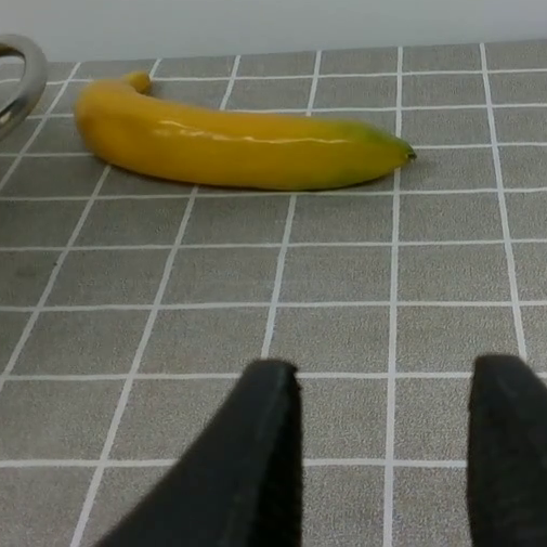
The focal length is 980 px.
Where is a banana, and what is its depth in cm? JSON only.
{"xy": [177, 142], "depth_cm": 45.5}
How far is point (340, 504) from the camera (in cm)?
30.1
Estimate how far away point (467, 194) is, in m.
0.451
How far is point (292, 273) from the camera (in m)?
0.406
